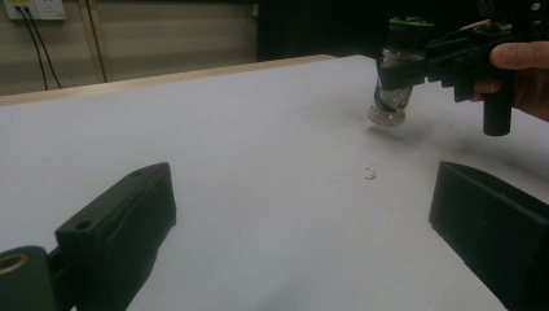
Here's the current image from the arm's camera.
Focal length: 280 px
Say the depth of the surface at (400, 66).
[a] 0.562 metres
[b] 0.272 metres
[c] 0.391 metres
b
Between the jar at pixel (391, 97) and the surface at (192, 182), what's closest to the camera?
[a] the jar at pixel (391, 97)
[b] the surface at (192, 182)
b
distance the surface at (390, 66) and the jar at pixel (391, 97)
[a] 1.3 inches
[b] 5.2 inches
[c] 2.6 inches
a
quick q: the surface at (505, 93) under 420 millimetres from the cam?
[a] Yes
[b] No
a
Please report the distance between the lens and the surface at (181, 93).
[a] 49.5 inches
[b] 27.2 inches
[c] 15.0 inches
c
